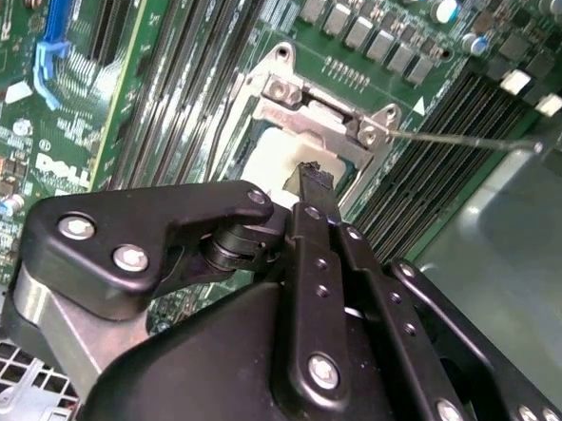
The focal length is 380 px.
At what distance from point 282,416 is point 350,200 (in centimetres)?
14.3

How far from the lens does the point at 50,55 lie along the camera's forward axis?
5.77 inches

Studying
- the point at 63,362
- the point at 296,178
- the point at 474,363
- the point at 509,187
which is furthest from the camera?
the point at 509,187

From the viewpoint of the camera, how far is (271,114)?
0.542 feet

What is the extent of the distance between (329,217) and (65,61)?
129mm

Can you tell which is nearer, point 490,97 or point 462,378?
point 462,378

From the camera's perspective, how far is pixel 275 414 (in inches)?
2.39

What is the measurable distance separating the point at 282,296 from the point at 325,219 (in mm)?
46

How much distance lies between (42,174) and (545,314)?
230 millimetres

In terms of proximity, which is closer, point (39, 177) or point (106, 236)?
point (106, 236)

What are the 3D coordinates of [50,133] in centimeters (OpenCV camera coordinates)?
(-10.8, -3.6, 17.4)

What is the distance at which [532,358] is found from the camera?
0.453 feet

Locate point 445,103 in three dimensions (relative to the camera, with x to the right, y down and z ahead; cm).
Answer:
(7.4, -4.8, 16.8)

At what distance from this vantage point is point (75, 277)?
0.067 m

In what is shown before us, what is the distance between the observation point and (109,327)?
7.0 centimetres

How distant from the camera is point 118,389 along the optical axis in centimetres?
5.3

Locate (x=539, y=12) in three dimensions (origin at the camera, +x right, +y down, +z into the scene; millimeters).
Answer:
(106, -81, 152)

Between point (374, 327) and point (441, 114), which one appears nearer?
point (374, 327)

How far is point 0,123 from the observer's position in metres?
0.171

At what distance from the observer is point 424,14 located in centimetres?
15.2

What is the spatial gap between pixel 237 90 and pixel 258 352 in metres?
0.124

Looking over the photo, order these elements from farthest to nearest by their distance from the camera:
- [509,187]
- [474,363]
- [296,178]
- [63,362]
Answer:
[509,187], [296,178], [474,363], [63,362]

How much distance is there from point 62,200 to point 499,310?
0.166 m
